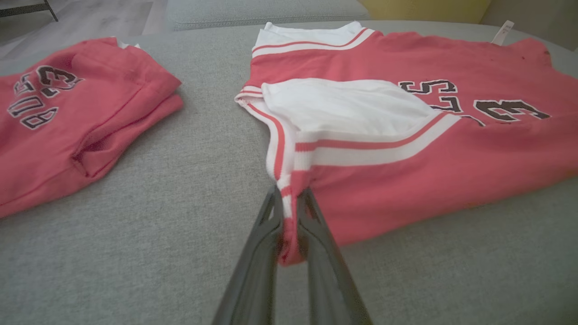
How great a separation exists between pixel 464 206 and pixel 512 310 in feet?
0.23

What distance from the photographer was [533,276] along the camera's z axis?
13.9 cm

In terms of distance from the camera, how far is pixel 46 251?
4.71 inches

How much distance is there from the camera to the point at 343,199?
0.12 metres

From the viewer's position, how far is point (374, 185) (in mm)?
129

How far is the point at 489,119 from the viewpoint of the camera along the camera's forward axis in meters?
0.19

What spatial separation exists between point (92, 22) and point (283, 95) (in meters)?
2.04

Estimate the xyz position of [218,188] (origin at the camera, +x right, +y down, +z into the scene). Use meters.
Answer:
(-0.047, 0.011, 0.148)

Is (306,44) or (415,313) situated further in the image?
(306,44)

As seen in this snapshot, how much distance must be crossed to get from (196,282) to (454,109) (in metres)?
0.25

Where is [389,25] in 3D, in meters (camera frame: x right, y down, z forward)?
(0.173, -0.253, 0.371)

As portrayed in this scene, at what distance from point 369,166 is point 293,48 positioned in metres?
0.18

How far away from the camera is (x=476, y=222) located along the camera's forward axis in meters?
0.15

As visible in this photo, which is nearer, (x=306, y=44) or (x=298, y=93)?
(x=298, y=93)

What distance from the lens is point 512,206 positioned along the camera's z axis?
0.522 ft

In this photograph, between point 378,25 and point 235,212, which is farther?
point 378,25

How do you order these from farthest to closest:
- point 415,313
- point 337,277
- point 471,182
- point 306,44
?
point 306,44, point 471,182, point 415,313, point 337,277

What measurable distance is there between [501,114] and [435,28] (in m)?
0.27

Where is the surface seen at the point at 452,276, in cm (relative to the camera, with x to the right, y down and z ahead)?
(10.1, 6.4, 13.3)

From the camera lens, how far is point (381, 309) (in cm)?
12.1

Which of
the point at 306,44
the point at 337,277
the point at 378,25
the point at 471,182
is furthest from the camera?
the point at 378,25

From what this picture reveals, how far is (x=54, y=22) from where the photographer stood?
141.6cm

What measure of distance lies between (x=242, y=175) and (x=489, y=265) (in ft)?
0.57
